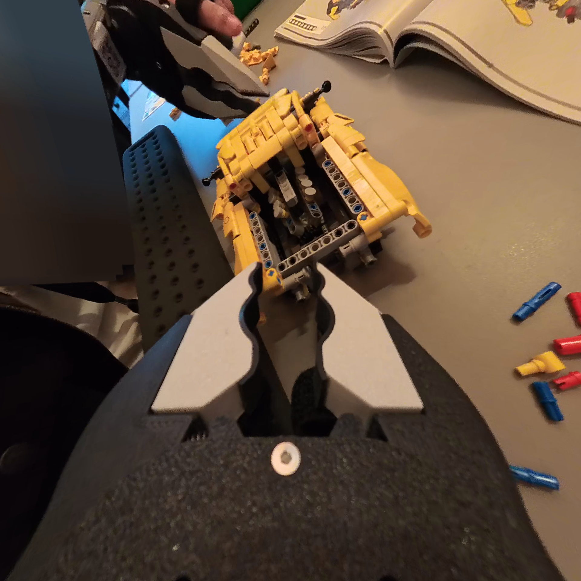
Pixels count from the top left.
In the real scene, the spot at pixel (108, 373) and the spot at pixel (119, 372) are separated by 1.5 cm, point to point.
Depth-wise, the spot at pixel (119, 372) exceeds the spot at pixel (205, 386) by 17.1 cm.
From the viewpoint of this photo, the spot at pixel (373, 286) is 16.6 cm away.
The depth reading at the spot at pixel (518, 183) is 14.7 cm.
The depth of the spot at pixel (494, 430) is 11.5 cm.
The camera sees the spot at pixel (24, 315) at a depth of 17.9 cm.
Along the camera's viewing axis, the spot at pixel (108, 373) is 22.5 cm out.
